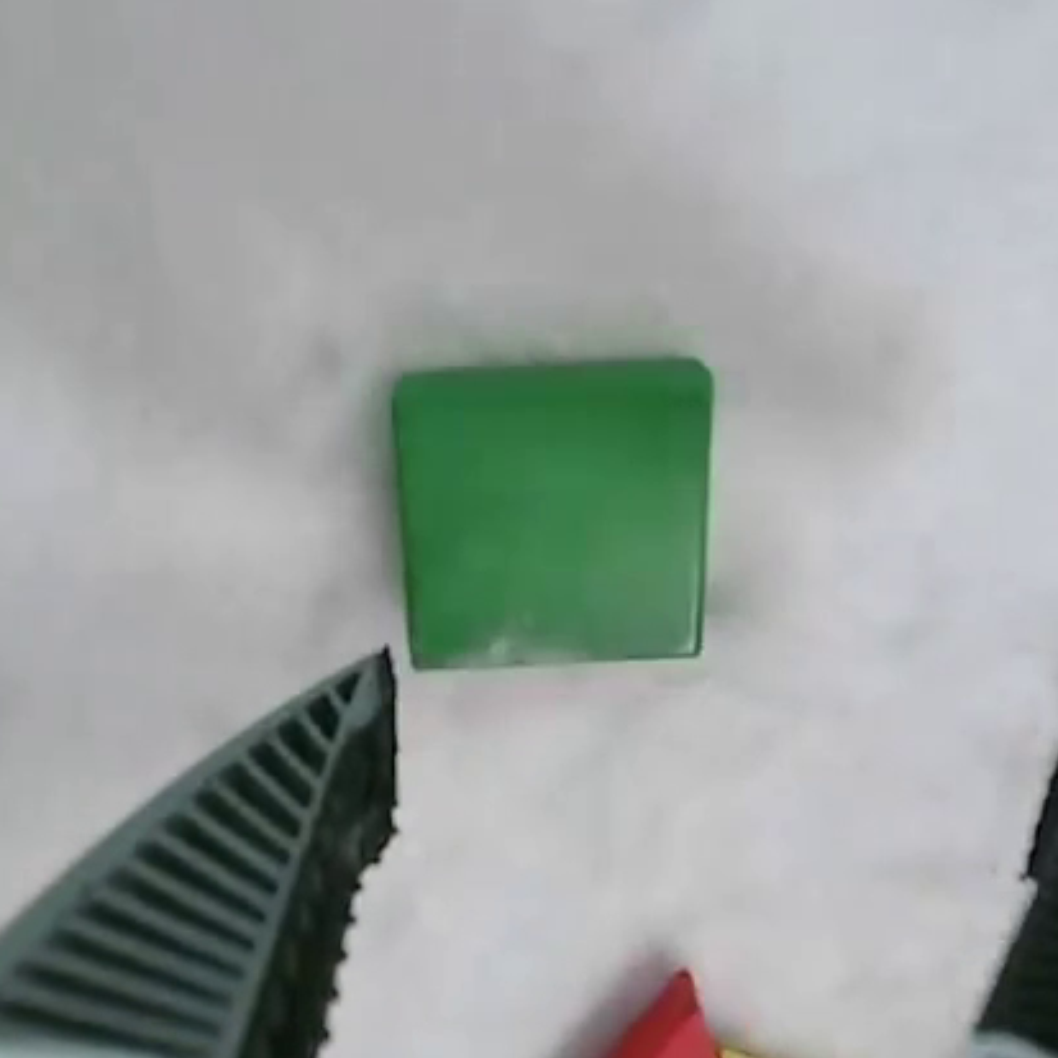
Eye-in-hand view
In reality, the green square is 0.034 meters wide.
